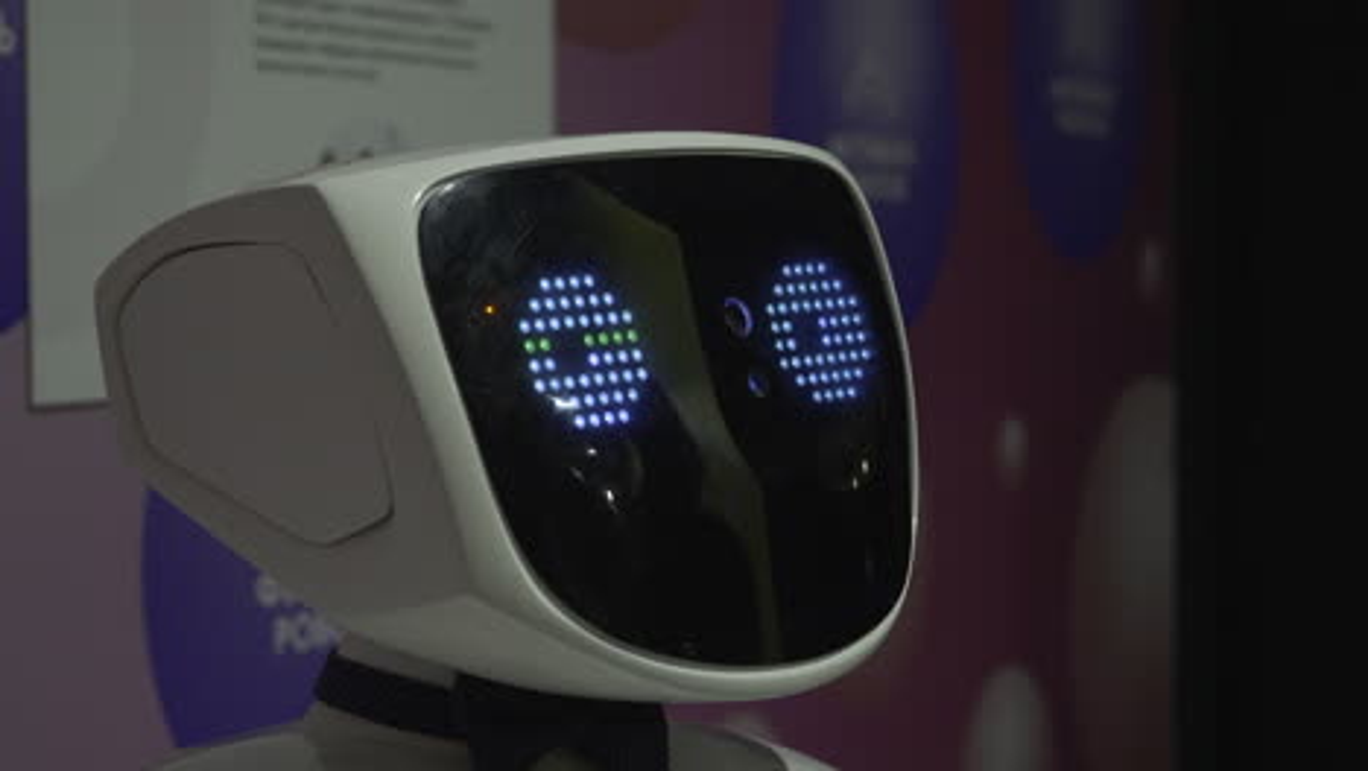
Check whether the robot face screen @ (x=682, y=395) measures more than 14 cm from side to side.
Yes
how long is the thing, the led dot matrix @ (x=583, y=351)
Measure in cm. No need to be exact.
Around 5 cm
Give the 3D distance separating the robot face screen @ (x=682, y=395) and the white robot head @ (x=542, y=404). Measure in cm. No need to be exact.
Around 6 cm
